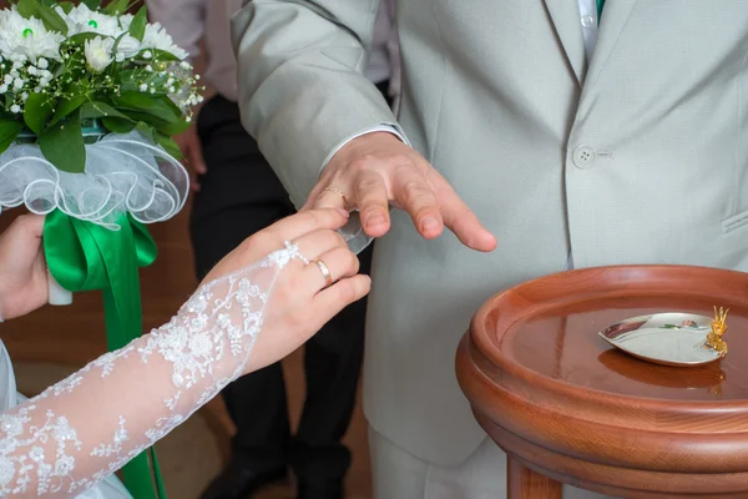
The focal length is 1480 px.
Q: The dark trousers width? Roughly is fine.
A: My estimate is 0.4 metres.
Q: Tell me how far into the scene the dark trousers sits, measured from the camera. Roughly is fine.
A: 3.2 metres.
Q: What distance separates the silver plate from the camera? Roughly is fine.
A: 1.3 metres, roughly.
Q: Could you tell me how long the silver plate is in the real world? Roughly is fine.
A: Somewhere around 0.1 metres.
